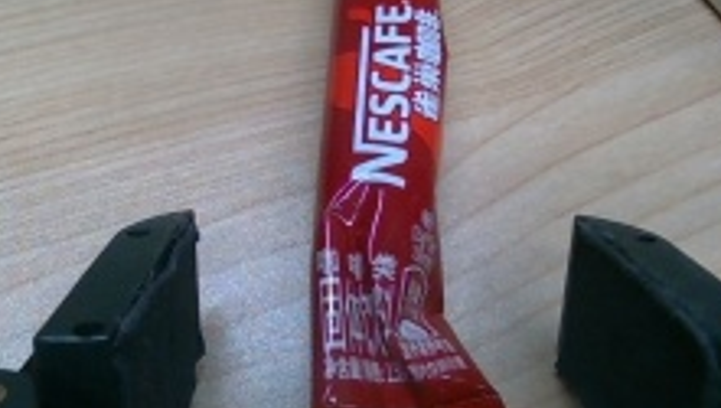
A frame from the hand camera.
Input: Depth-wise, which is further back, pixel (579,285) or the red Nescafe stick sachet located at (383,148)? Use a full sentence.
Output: Comparing the red Nescafe stick sachet located at (383,148) and pixel (579,285), the more distant object is the red Nescafe stick sachet located at (383,148).
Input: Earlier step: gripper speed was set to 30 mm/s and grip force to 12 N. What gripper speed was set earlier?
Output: The gripper speed was set to 30 mm/s.
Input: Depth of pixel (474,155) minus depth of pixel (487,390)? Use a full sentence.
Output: Compared with pixel (487,390), pixel (474,155) is farther from the lens by 1.3 inches.
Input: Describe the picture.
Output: A red Nescafe stick sachet lies on a light wood-grain surface between two black gripper fingers.
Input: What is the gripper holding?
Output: Nothing
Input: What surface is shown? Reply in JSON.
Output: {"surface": "light wood-grain surface"}
